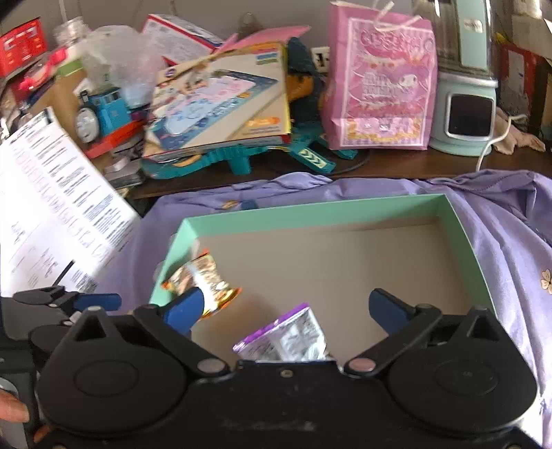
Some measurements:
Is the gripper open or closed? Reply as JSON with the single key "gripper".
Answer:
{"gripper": "open"}
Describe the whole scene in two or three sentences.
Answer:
A shallow open container with a pale interior sits on a purple cloth, with a couple of shiny packets in it. Behind it is a dark wooden shelf crowded with books, bags and other household items. Black gripper parts fill the bottom of the view, and a sheet of printed paper is at the left.
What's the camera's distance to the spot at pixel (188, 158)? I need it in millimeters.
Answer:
509 mm
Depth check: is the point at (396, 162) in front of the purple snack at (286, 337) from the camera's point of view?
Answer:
nope
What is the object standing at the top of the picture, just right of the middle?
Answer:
It is a pink patterned bag.
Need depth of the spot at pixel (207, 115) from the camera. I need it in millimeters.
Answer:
456 mm
